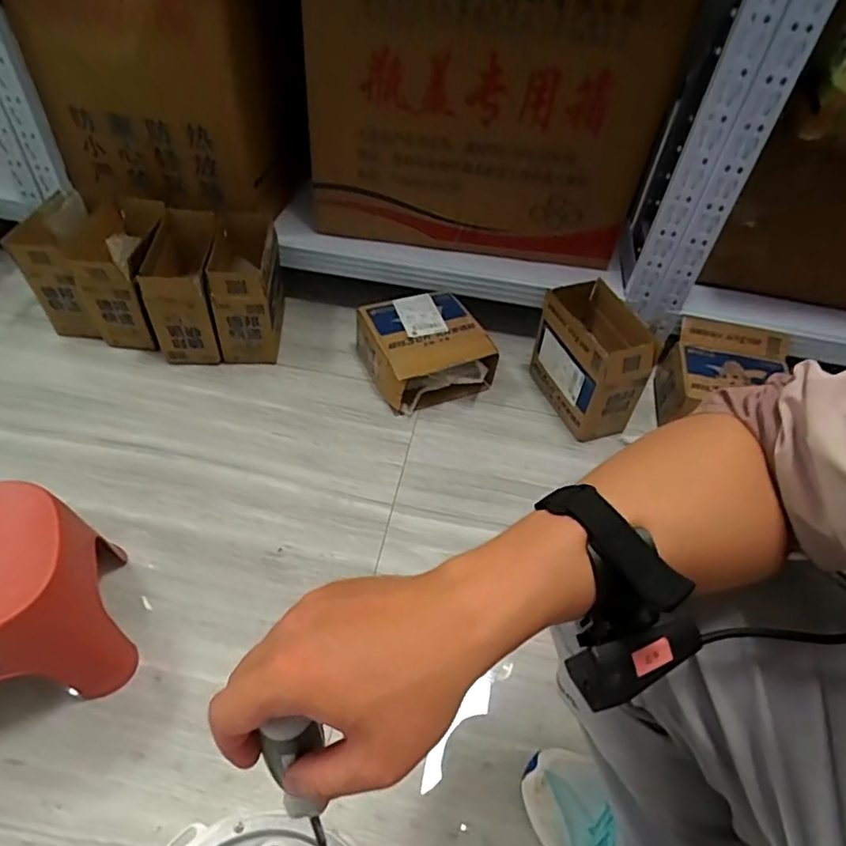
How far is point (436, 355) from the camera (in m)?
1.011
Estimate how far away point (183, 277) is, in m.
0.988
